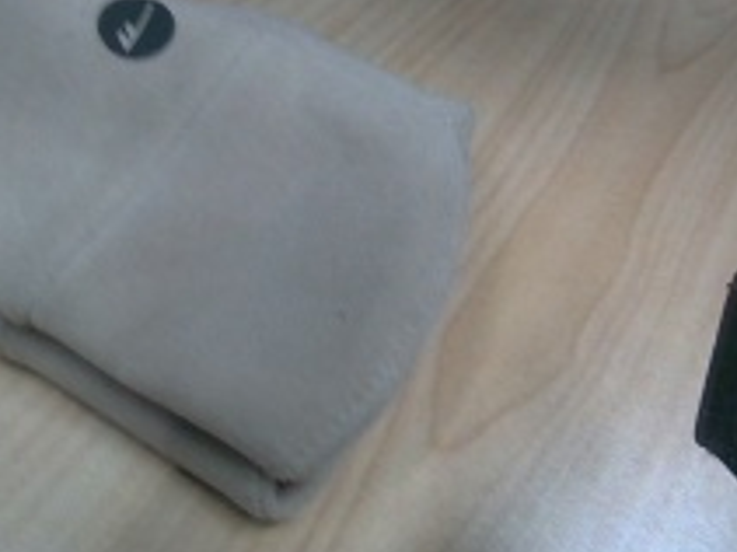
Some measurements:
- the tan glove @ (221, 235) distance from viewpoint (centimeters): 13.6
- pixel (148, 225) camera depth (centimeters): 13.5
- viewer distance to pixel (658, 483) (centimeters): 14.0
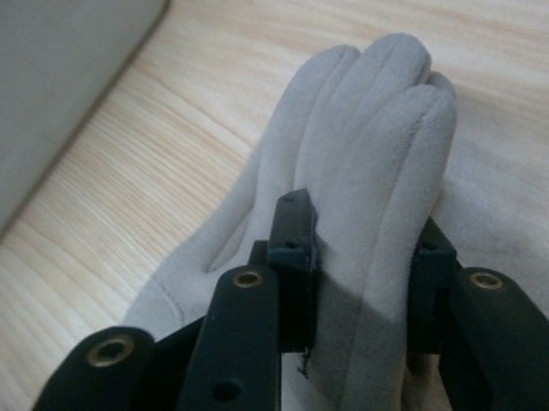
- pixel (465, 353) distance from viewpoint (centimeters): 5.8
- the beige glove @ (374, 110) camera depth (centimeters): 8.9
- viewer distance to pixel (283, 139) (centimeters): 12.3
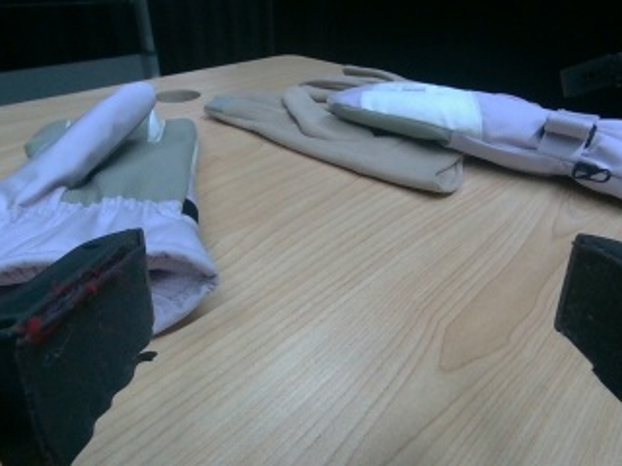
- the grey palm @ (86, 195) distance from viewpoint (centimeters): 20.6
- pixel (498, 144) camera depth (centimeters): 29.1
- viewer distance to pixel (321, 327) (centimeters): 17.8
